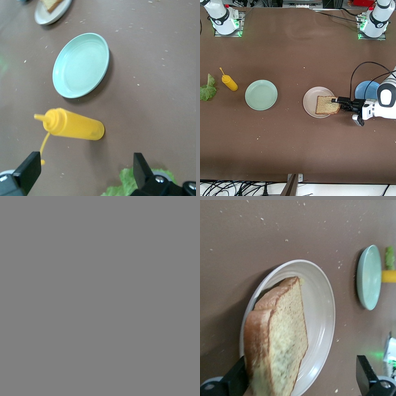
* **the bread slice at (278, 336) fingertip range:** 3.3 cm
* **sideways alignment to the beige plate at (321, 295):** right 1.9 cm
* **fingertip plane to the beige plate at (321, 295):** 15.4 cm
